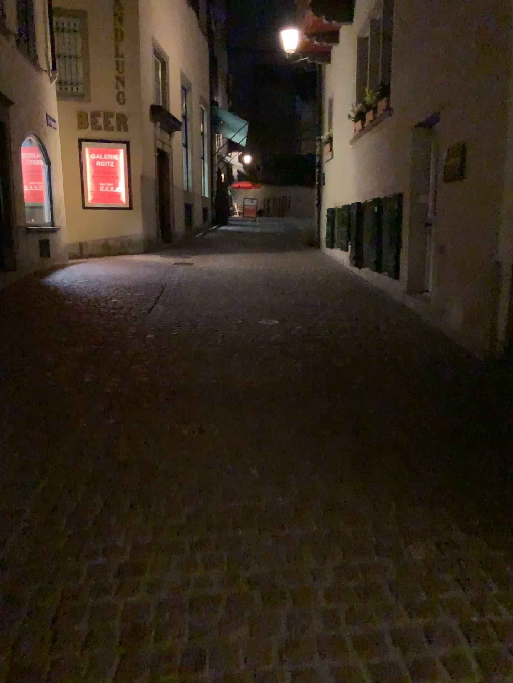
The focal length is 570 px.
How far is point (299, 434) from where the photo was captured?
3.10 metres

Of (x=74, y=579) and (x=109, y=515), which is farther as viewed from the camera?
(x=109, y=515)

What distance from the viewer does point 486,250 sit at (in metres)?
4.45

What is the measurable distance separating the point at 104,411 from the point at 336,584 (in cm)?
203

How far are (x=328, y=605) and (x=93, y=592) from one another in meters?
0.79

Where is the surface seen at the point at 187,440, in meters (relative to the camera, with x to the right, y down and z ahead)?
(-0.37, 0.58, 3.06)

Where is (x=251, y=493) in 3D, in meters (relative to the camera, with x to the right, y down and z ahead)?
(-0.02, 0.70, 2.49)

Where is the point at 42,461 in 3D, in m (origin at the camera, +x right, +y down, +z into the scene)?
(-1.06, 0.64, 2.83)

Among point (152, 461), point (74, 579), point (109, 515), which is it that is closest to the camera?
point (74, 579)

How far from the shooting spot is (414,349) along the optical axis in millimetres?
4590

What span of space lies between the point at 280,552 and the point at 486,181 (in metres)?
3.45

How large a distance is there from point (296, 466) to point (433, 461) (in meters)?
0.66

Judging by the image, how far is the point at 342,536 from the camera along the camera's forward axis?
2162 millimetres

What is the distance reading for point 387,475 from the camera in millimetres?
2629

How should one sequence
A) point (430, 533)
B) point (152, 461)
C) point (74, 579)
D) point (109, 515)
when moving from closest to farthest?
1. point (74, 579)
2. point (430, 533)
3. point (109, 515)
4. point (152, 461)

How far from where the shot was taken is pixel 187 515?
2.34 metres

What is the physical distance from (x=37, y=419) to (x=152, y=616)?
187cm

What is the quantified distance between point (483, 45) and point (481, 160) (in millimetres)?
805

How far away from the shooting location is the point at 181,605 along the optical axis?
1824 millimetres

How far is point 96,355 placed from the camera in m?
4.62

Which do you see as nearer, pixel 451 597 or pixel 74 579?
pixel 451 597

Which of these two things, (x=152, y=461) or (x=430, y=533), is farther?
(x=152, y=461)

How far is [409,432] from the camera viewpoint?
10.1 feet
